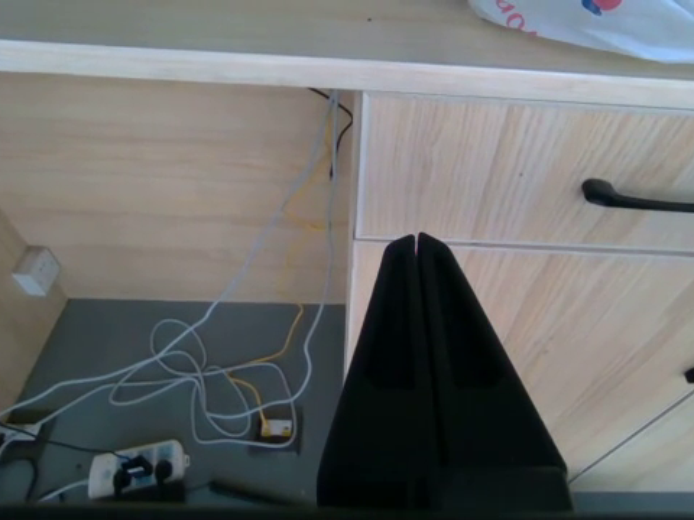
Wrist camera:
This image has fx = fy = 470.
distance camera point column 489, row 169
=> The depth is 31.9 centimetres.
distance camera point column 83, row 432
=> The depth is 104.6 centimetres.
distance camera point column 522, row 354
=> The depth is 48.9 centimetres.
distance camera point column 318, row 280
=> The depth is 115.5 centimetres.
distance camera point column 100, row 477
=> The depth is 97.1 centimetres.
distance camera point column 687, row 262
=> The depth is 36.7 centimetres.
